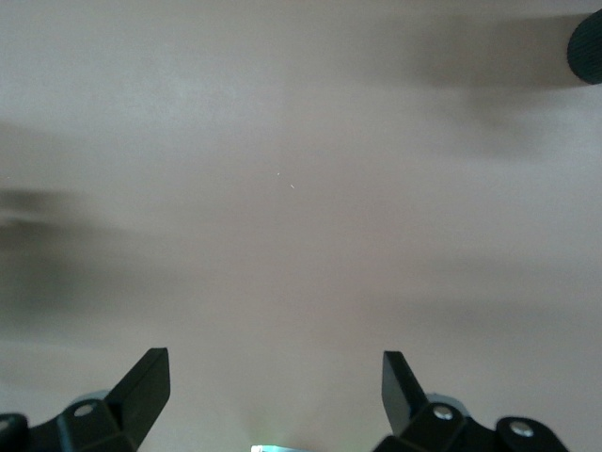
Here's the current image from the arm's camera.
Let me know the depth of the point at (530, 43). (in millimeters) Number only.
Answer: 520
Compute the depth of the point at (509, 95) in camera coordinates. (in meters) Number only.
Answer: 0.535
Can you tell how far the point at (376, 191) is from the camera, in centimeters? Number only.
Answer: 57.9
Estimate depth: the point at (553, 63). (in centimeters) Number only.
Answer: 52.3
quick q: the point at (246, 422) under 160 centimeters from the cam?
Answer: yep
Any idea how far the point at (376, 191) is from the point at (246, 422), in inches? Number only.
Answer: 19.3
